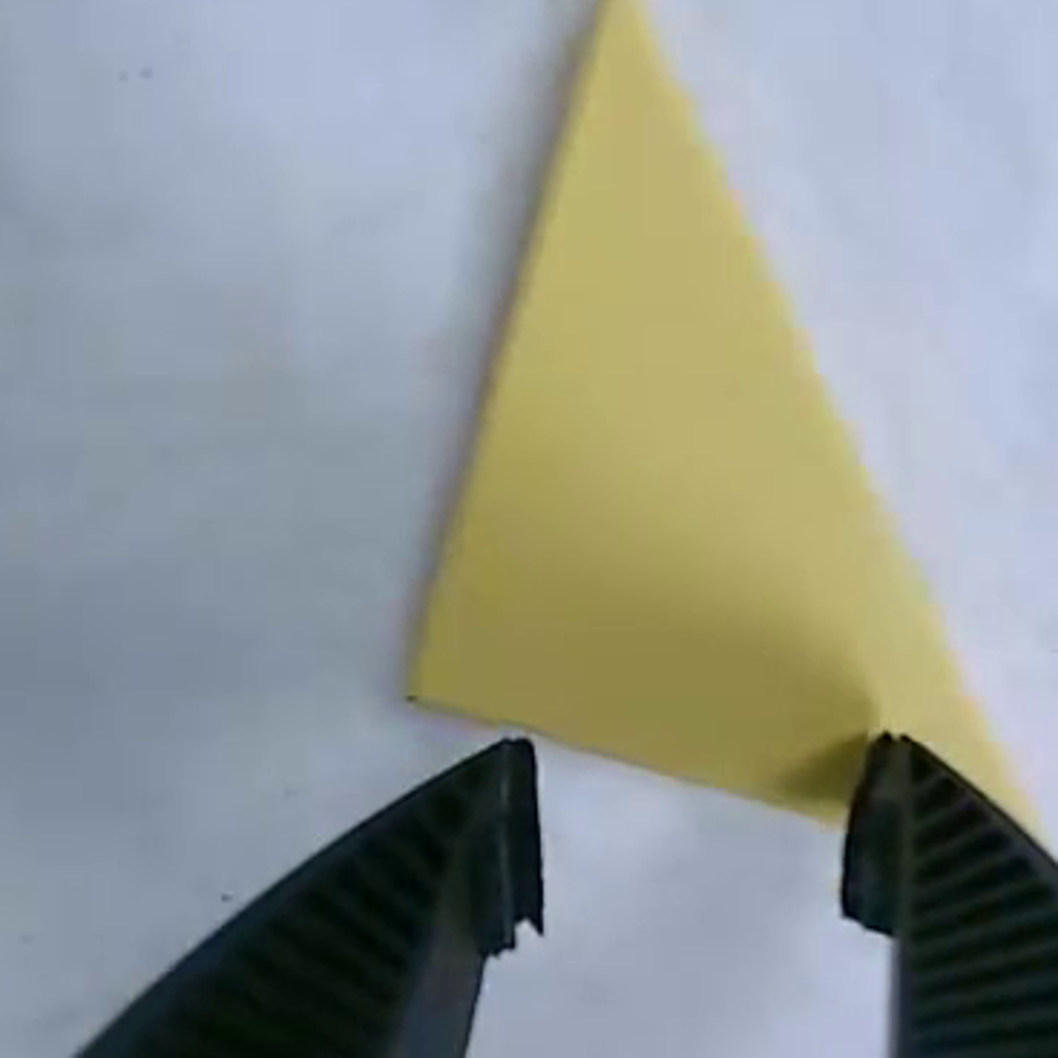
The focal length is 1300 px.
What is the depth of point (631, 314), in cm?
13.6
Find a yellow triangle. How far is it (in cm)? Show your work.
Location: (677, 590)
Edges: (438, 569), (821, 384)
Apparent span = sqrt((821 - 438)^2 + (569 - 384)^2) = 425 px
Actual span: about 4.6 cm
Distance = focal length * actual span / apparent span = 1300 * 4.6 / 425 = 14.1 cm
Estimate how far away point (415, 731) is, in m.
0.154
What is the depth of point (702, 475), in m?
0.141
